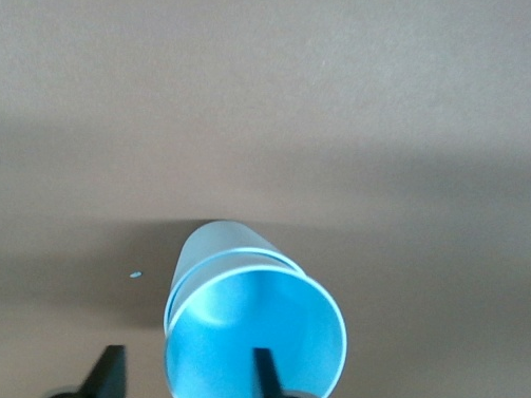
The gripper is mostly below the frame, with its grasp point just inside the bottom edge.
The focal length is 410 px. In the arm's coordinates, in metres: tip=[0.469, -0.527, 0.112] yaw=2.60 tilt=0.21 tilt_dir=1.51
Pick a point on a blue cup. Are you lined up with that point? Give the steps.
Blue cup: at (242, 297)
Going straight down, the gripper lands at: (184, 341)
Offset right in the picture: about 0.040 m
Offset up in the picture: about -0.014 m (measured in the arm's xy plane; from this camera angle, the point appears above the landing spot)
Picture right, in the arm's axes = (cos(yaw), sin(yaw)) = (cos(2.60), sin(2.60)) = (-0.857, 0.516)
Picture up, in the arm's axes = (-sin(yaw), cos(yaw)) = (-0.516, -0.857)
Move = offset right * picture right + offset up * picture up = 0.040 * (-0.857, 0.516) + (-0.014) * (-0.516, -0.857) = (-0.027, 0.033) m
New position = tip + move = (0.469, -0.527) + (-0.027, 0.033) = (0.442, -0.494) m
Length of the move = sqrt((-0.027)^2 + 0.033^2) = 0.043 m
Lined up (within 0.02 m)? 0.043 >= 0.02, so no
